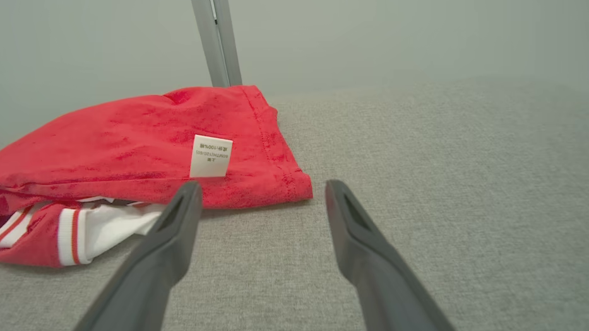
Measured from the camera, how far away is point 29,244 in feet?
0.595

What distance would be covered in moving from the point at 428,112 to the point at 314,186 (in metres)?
0.173

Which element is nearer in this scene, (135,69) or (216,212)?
(216,212)

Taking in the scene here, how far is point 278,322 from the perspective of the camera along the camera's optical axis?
0.556 ft

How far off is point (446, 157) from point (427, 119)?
6.9 cm

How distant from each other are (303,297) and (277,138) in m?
0.138

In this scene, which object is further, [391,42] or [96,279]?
[391,42]

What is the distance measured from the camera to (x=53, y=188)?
0.197 m

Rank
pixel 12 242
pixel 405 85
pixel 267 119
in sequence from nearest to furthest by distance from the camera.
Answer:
pixel 12 242, pixel 267 119, pixel 405 85

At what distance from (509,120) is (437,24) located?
43.6 cm

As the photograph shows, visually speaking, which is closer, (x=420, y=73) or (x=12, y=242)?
(x=12, y=242)

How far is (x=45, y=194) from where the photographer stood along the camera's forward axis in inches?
7.77

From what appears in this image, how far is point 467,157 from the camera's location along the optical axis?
278mm

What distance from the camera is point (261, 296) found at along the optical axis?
0.181m

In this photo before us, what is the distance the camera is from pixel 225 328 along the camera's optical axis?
167mm

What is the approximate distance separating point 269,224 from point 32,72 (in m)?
0.814

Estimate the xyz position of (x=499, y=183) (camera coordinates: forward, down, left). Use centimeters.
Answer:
(25.2, 1.3, -15.2)

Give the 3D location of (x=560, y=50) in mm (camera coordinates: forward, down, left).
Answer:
(715, -245, -561)

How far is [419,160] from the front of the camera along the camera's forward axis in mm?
277

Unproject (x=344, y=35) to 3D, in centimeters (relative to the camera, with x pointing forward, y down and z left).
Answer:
(68.3, -27.7, -10.5)

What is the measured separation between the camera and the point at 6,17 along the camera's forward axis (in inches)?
23.57

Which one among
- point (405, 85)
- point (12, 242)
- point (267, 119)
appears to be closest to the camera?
point (12, 242)

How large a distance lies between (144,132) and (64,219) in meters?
0.089
